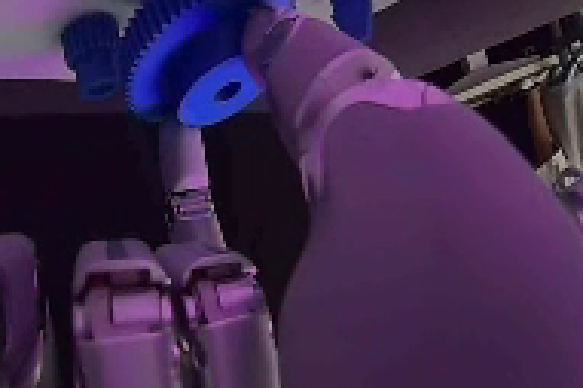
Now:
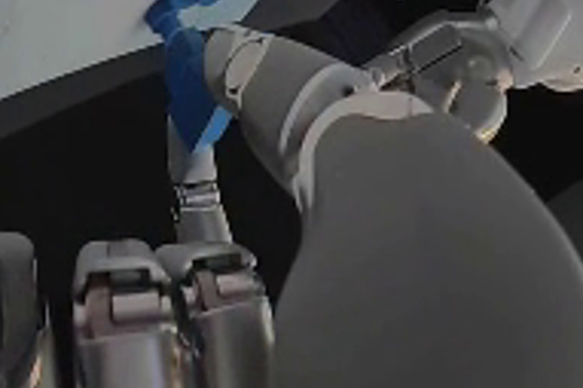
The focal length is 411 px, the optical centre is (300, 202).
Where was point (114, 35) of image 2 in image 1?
[10, 46]
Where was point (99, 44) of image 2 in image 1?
out of view
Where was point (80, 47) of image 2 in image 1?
out of view
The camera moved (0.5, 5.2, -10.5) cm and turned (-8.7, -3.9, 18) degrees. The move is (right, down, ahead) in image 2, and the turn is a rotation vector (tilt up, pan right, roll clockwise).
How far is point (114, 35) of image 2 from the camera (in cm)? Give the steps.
In image 1: (10, 46)
Lens distortion: too large to triangulate
Depth ≈ 23.3 cm
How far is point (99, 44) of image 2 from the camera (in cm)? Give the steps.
In image 1: out of view, so can't triangulate
Depth ≈ 22.7 cm
